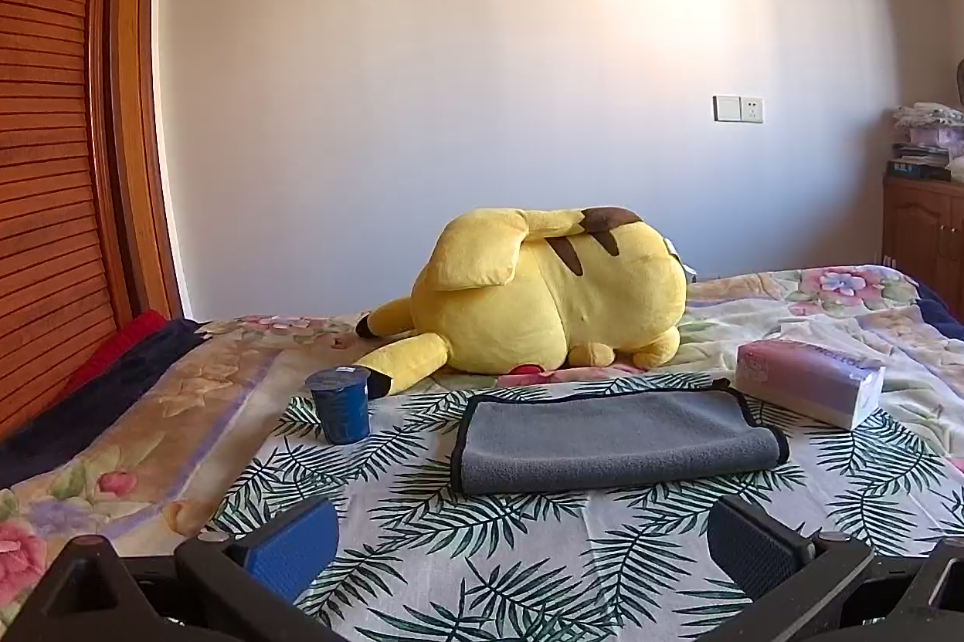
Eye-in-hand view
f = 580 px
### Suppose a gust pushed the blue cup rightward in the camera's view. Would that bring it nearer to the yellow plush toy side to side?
Yes.

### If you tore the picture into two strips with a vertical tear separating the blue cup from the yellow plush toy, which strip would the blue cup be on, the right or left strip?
Left.

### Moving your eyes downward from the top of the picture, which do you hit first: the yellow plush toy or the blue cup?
The yellow plush toy.

